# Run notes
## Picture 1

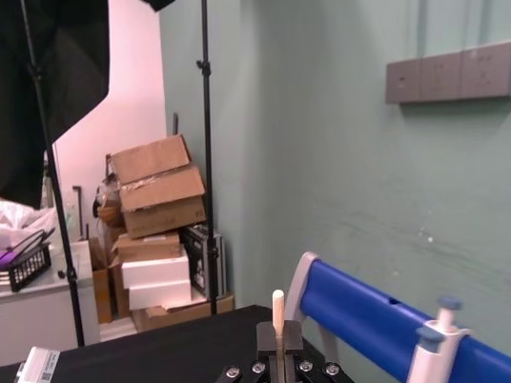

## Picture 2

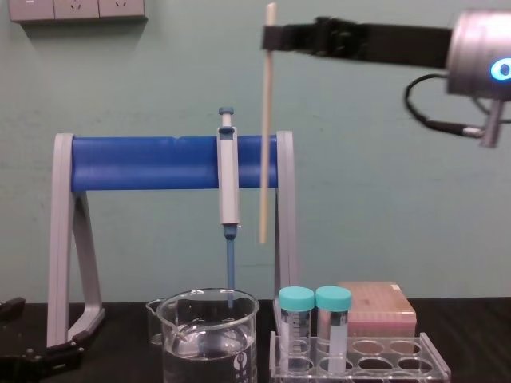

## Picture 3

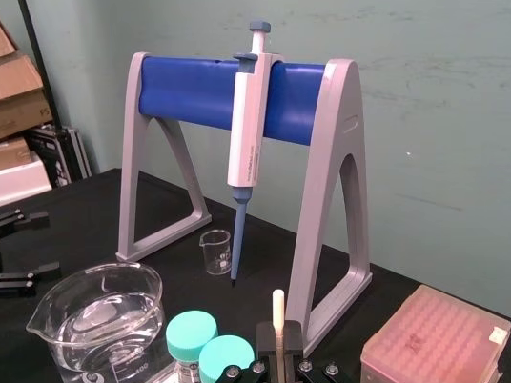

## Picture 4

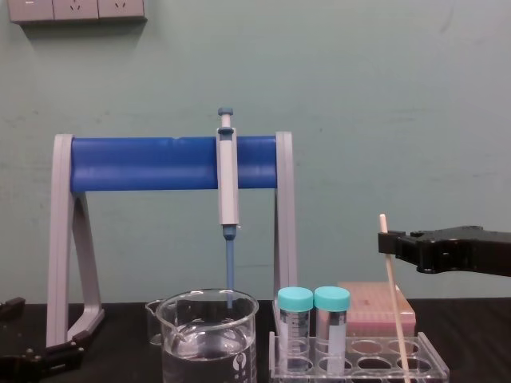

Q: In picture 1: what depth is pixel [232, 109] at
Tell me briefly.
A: Pixel [232, 109] appears at a camera distance of 1.63 m.
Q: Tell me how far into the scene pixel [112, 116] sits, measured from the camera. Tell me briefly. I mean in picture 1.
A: Pixel [112, 116] appears at a camera distance of 2.53 m.
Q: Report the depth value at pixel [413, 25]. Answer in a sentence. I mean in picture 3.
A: The estimated depth of pixel [413, 25] from the camera is 0.62 m.
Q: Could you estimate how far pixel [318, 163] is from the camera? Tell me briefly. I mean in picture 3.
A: The distance between the lens and pixel [318, 163] is 0.32 m.
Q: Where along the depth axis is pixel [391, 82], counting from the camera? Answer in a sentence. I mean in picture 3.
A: Seen from the camera, pixel [391, 82] lies at a depth of 0.68 m.
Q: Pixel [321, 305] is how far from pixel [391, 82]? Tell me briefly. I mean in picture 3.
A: Straight-line distance, pixel [391, 82] to pixel [321, 305]: 0.45 m.
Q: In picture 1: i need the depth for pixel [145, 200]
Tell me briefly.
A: The picture puts pixel [145, 200] at a depth of 1.77 m.
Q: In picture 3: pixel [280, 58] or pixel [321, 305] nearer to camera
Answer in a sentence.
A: In the depth comparison of pixel [280, 58] and pixel [321, 305], the closer one is pixel [280, 58].
